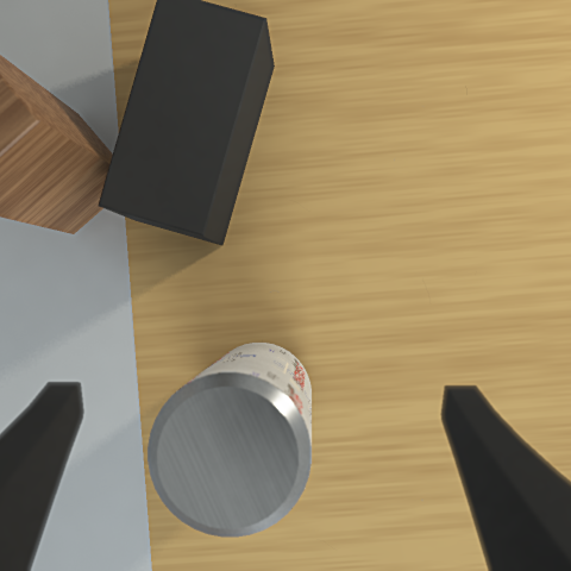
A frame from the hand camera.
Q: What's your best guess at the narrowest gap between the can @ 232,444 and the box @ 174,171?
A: 2.0 inches
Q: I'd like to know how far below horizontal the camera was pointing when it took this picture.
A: 88°
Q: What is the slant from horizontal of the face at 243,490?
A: 0°
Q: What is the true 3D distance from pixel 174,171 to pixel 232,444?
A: 5.0 inches
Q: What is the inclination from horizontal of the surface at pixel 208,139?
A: 0°
